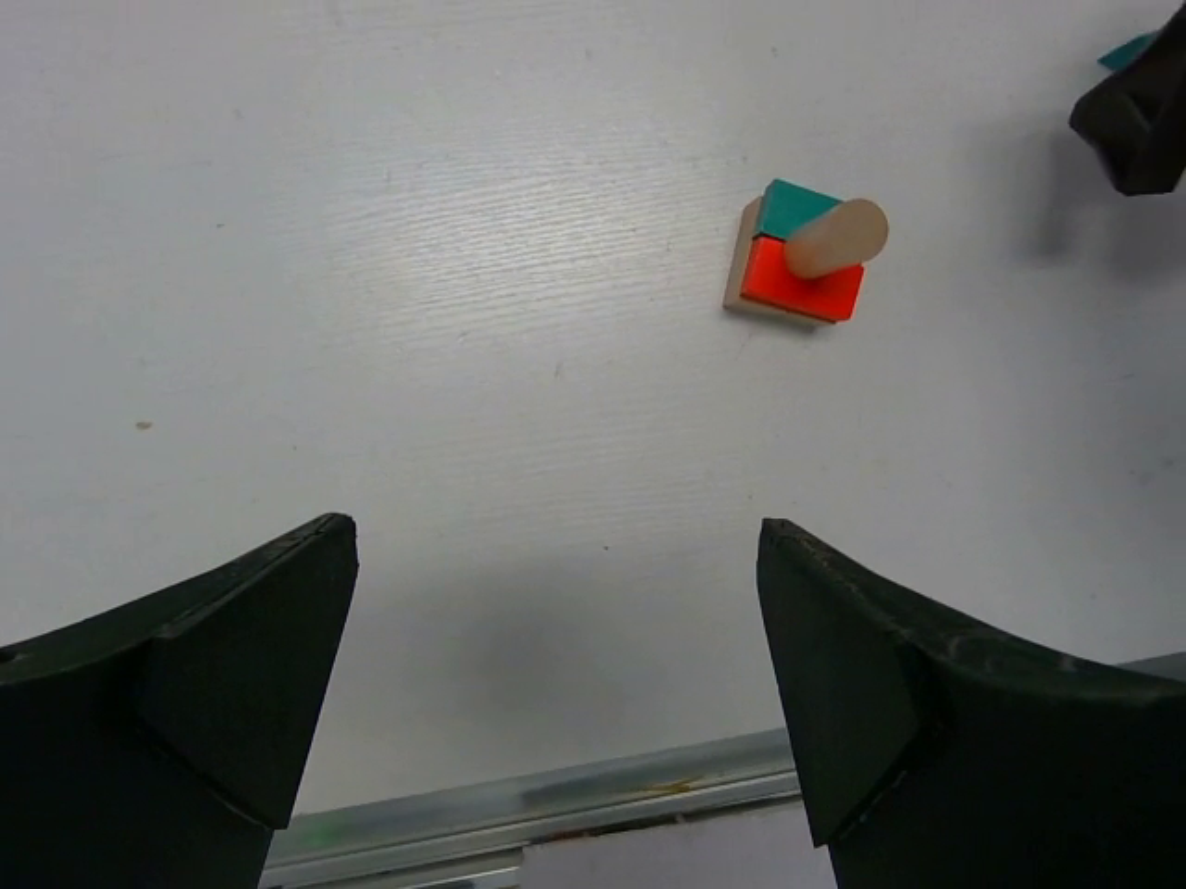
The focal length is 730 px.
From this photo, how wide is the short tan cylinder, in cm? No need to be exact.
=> 2
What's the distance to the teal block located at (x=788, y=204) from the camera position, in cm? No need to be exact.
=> 32
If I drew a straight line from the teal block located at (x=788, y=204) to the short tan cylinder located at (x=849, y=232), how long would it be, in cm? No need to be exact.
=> 5
